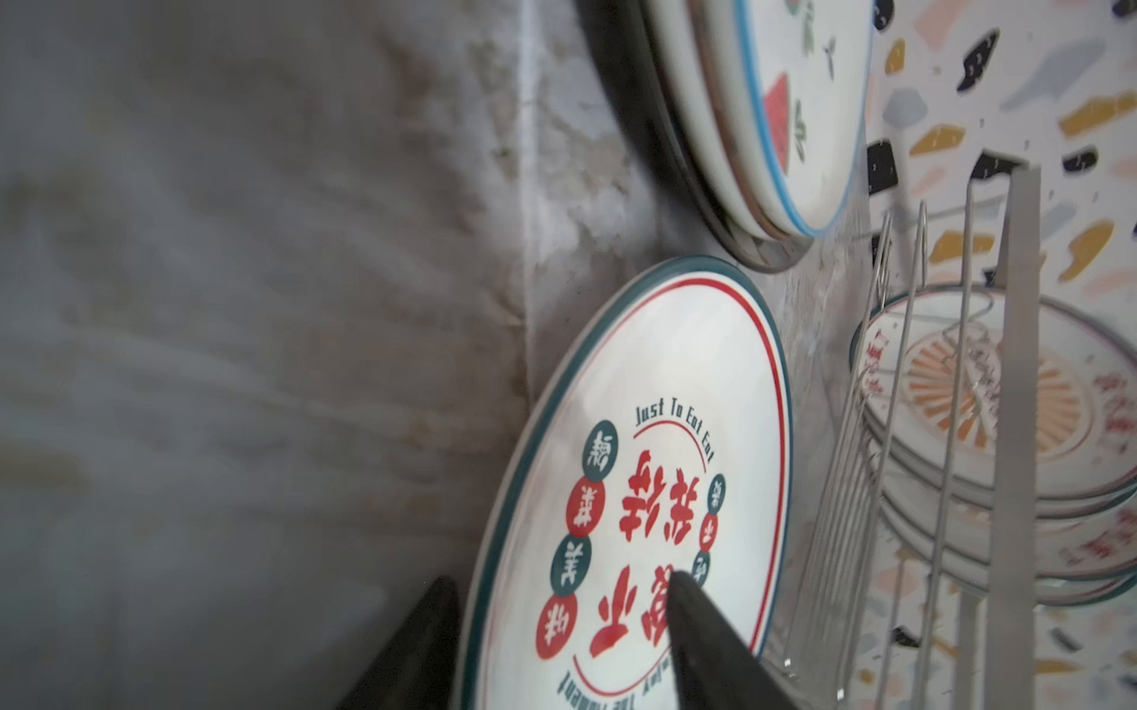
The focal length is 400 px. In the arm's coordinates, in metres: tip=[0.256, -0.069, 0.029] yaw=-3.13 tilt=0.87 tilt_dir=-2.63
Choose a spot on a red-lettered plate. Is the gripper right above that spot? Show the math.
Red-lettered plate: pixel (646, 431)
Where the gripper would land: (548, 585)
Gap right in the picture ≈ 0.049 m
Gap up in the picture ≈ 0.026 m
Picture right, in the arm's axes = (cos(yaw), sin(yaw)) = (cos(-3.13), sin(-3.13)) = (-1.000, -0.012)
Picture up, in the arm's axes = (-sin(yaw), cos(yaw)) = (0.012, -1.000)
Move = gap right × picture right + gap up × picture up = 0.049 × (-1.000, -0.012) + 0.026 × (0.012, -1.000) = (-0.049, -0.027) m
Target = tip + move = (0.256, -0.069) + (-0.049, -0.027) = (0.207, -0.096) m
Length of the move = √((-0.049)² + (-0.027)²) = 0.056 m
Lined up (within 0.02 m)? 0.056 ≥ 0.02, so no
